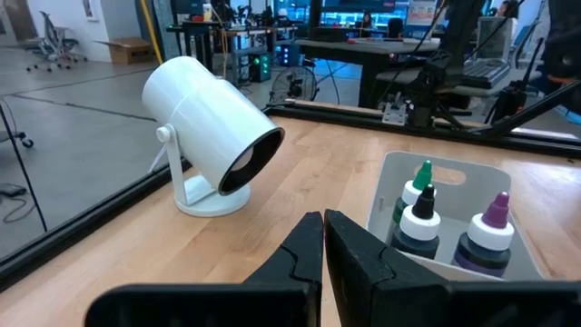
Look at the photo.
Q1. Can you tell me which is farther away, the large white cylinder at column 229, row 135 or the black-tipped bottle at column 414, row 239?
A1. large white cylinder

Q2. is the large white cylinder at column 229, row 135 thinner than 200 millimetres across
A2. yes

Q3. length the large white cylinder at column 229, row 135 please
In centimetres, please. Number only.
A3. 17.3

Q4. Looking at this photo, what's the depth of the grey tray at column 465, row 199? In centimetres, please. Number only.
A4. 37.4

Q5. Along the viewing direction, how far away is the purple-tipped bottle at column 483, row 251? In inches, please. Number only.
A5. 8.6

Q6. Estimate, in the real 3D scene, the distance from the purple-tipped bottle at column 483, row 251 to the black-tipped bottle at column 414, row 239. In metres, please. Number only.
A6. 0.050

